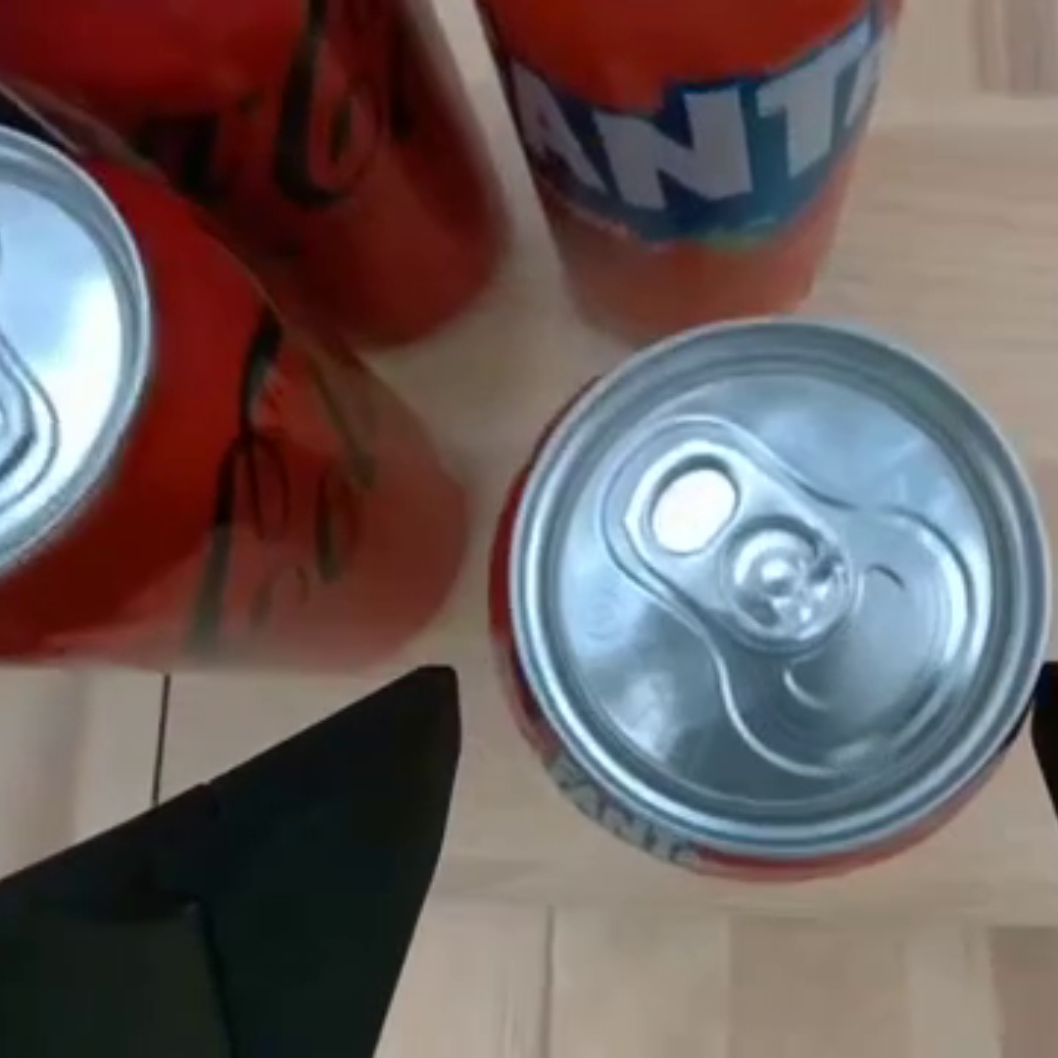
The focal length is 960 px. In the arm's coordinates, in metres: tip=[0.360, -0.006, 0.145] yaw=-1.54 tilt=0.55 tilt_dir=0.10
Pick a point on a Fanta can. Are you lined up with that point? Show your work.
Fanta can: pixel (771, 589)
Spot straight below the gripper: (760, 698)
Offset right in the image ≈ 0.000 m
Offset up in the image ≈ 0.010 m
Image right, in the arm's axes = (cos(yaw), sin(yaw)) = (cos(-1.54), sin(-1.54)) = (0.031, -1.000)
Image up, in the arm's axes = (-sin(yaw), cos(yaw)) = (1.000, 0.031)
Move = offset right * image right + offset up * image up = 0.000 * (0.031, -1.000) + 0.010 * (1.000, 0.031) = (0.010, 0.000) m
Target = tip + move = (0.360, -0.006) + (0.010, 0.000) = (0.370, -0.006) m
Length of the move = sqrt(0.010^2 + 0.000^2) = 0.010 m
Lined up (within 0.02 m)? 0.010 < 0.02, so yes
